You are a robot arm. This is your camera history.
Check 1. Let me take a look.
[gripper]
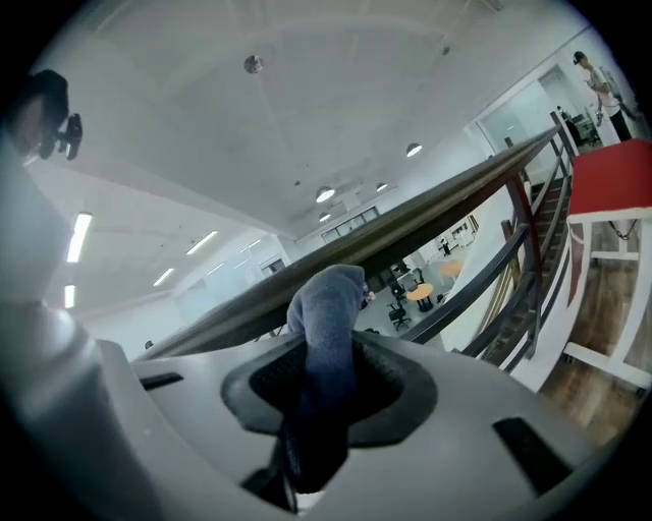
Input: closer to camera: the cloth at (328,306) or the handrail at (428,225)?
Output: the cloth
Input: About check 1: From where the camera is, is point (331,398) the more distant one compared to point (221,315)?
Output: no
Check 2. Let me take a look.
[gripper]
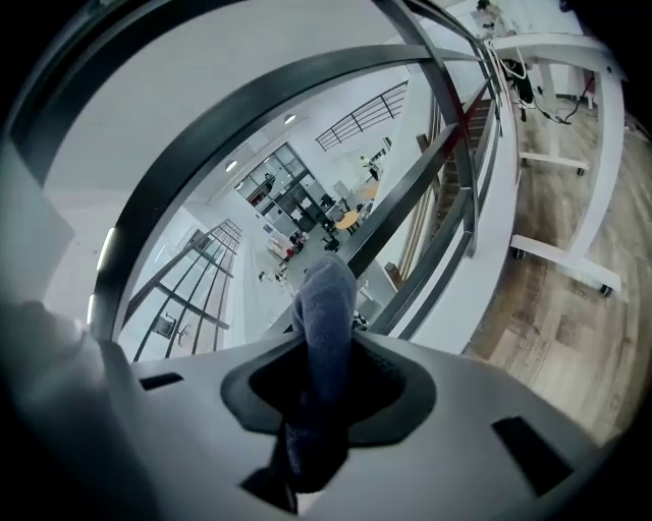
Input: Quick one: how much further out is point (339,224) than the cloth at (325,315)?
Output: 584.3 cm
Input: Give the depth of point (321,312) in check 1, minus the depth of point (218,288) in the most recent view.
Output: -184.3 cm
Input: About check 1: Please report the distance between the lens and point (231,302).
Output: 26.6 cm
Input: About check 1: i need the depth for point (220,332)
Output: 25.0 cm
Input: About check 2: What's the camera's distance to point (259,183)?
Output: 717.3 cm
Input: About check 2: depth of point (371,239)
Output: 22.1 cm
